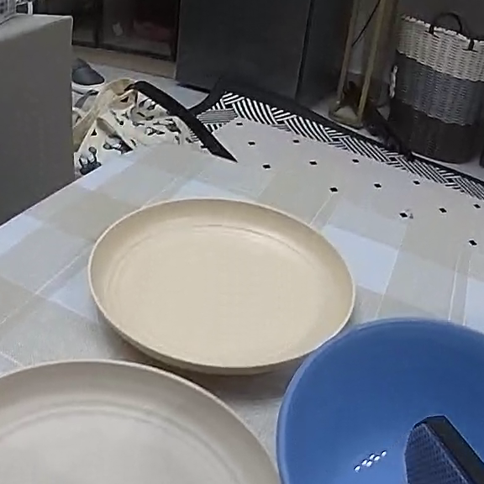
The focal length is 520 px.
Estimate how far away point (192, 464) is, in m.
0.267
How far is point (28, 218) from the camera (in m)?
0.457
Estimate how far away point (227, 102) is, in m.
1.703
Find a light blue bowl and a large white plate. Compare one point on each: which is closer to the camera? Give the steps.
Light blue bowl: pixel (355, 399), depth ≈ 24.7 cm
Large white plate: pixel (211, 285), depth ≈ 39.9 cm
Depths: 24.7 < 39.9
Answer: light blue bowl
